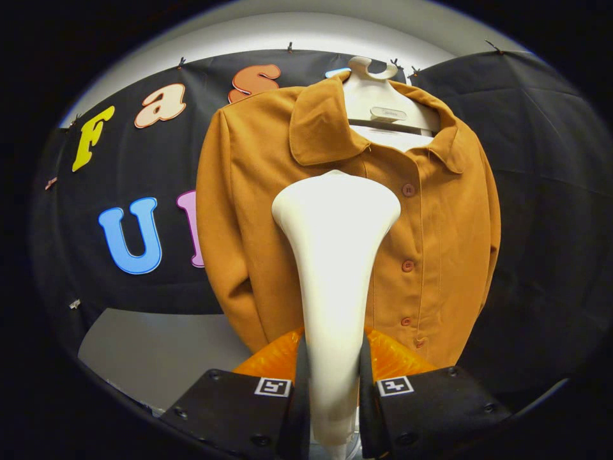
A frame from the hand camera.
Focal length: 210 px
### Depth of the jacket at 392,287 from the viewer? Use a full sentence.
From the lens, the jacket at 392,287 is about 20.9 cm away.

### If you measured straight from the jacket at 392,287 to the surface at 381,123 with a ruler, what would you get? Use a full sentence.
The 3D distance between the jacket at 392,287 and the surface at 381,123 comes to 22.7 cm.

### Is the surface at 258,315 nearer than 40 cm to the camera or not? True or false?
true

